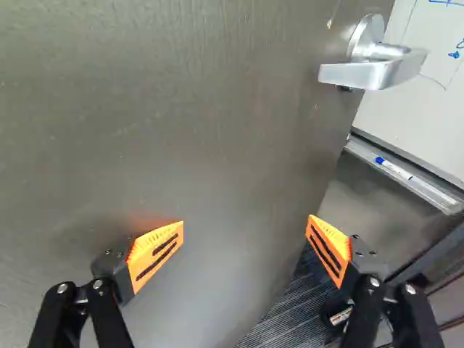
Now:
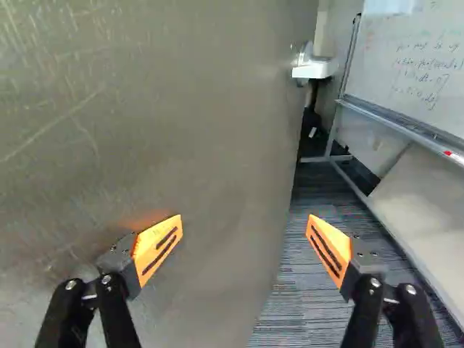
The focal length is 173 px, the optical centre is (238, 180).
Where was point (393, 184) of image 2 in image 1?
hidden
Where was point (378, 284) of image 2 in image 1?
on the gripper
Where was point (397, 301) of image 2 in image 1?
on the gripper
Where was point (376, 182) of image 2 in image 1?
hidden
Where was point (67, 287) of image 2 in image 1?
on the gripper
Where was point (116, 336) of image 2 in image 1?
on the gripper
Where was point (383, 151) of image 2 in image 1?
hidden
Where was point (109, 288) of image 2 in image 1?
on the gripper
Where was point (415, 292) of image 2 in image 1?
on the gripper
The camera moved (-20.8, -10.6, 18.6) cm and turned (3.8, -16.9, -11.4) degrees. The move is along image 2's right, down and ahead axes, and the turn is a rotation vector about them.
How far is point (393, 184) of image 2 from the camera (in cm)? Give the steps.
Match in image 1: hidden, so can't triangulate
Depth by eye: about 114.3 cm
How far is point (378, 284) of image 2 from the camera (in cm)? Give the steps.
Match in image 1: it moves with the camera, so can't triangulate
Depth by eye: about 10.3 cm
